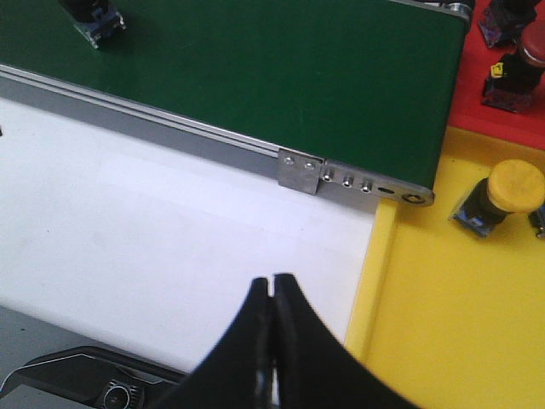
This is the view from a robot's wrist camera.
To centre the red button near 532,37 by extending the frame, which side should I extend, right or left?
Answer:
Right
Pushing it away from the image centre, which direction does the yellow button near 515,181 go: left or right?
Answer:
Right
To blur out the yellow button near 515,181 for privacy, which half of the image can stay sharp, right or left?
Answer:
Left
